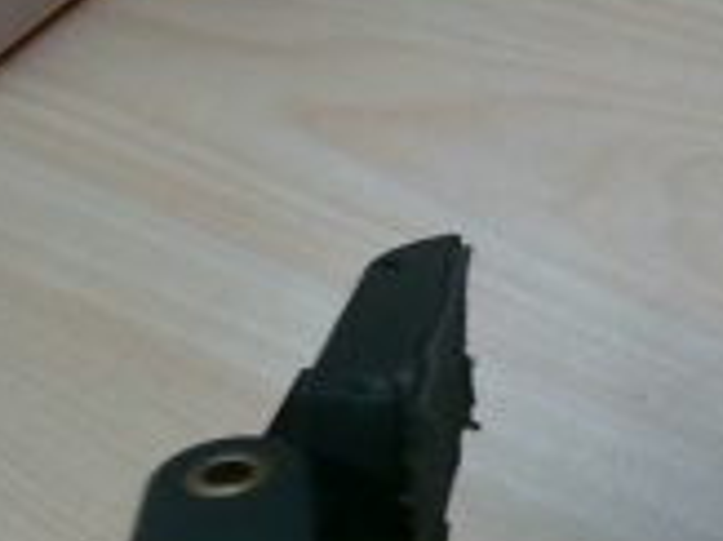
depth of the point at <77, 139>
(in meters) 0.21 m, roughly.
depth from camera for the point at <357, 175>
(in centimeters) The depth is 19 cm.
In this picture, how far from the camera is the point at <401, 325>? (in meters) About 0.08 m from the camera.
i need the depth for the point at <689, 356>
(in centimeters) Somewhere near 15 cm.
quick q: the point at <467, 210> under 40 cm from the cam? Yes.
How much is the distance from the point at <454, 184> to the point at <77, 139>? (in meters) It comes to 0.08 m.
